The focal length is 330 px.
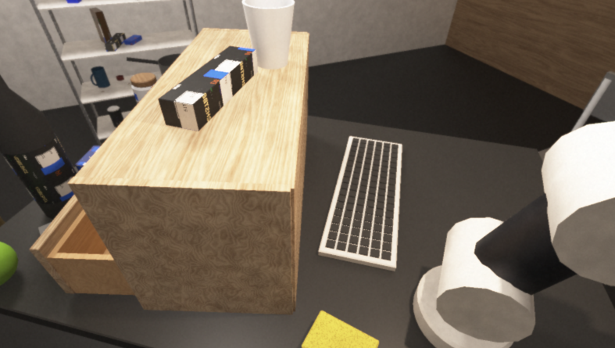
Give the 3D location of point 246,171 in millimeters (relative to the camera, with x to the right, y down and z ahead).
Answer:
(-64, -2, 351)

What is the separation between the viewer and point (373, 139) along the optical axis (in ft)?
2.757

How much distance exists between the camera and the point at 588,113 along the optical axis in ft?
4.969

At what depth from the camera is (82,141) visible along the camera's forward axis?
7.807 ft

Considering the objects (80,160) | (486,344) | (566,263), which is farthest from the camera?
(80,160)

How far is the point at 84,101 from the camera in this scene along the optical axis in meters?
1.853

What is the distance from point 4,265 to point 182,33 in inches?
72.96

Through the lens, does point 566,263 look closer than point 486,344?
Yes

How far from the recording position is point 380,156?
0.761 meters

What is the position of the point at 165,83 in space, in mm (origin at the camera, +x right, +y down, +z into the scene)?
(-213, -136, 502)

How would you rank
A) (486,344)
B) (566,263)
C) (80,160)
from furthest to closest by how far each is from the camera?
(80,160)
(486,344)
(566,263)

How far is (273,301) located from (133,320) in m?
0.205

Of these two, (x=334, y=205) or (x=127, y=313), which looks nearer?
(x=127, y=313)

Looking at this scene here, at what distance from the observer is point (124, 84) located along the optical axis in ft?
6.630

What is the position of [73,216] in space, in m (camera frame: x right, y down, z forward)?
(-0.340, 0.061, 0.492)

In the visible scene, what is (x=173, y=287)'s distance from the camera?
45.1 centimetres

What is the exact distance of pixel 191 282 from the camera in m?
0.443

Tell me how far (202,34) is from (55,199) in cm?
40.8

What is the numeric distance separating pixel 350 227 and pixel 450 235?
0.611 ft

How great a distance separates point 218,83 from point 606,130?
0.420 meters

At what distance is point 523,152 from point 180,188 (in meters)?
0.822

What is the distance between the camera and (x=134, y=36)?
6.252ft

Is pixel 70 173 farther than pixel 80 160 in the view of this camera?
No
